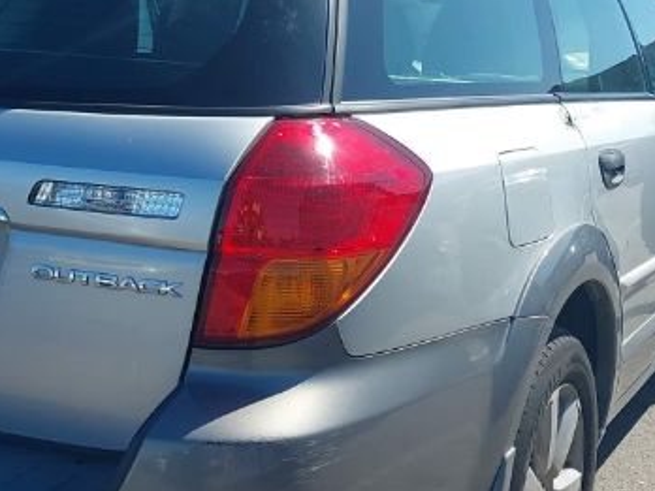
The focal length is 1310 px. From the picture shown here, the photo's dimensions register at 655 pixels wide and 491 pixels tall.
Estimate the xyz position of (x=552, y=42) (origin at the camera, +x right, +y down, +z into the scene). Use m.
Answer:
(0.58, -0.53, 3.46)

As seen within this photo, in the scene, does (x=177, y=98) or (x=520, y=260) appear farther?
(x=520, y=260)

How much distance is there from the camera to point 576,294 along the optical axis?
322 cm

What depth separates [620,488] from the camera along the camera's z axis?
446cm

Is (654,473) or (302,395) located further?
(654,473)

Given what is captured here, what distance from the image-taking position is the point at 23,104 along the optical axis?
2340 millimetres

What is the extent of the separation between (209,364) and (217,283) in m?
0.14

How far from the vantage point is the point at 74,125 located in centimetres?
228

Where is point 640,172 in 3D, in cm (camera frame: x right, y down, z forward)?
(87, -21, 378)

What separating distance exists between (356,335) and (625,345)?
164cm

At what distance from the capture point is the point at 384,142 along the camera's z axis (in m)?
2.43

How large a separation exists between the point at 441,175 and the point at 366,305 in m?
0.34

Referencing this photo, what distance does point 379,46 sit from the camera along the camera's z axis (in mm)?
2586

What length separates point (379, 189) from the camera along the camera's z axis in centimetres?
235

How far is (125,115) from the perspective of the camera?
7.50 ft

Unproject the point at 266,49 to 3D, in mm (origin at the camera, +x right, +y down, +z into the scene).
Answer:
(-112, -360, 2389)

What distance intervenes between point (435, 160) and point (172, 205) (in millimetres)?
579

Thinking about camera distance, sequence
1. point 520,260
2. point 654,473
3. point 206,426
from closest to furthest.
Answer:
point 206,426
point 520,260
point 654,473

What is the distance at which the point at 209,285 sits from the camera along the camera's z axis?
220 cm

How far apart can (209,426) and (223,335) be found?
0.15 metres

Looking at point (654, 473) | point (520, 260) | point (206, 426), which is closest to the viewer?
point (206, 426)

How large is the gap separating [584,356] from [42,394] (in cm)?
144

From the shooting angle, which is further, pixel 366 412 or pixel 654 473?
pixel 654 473
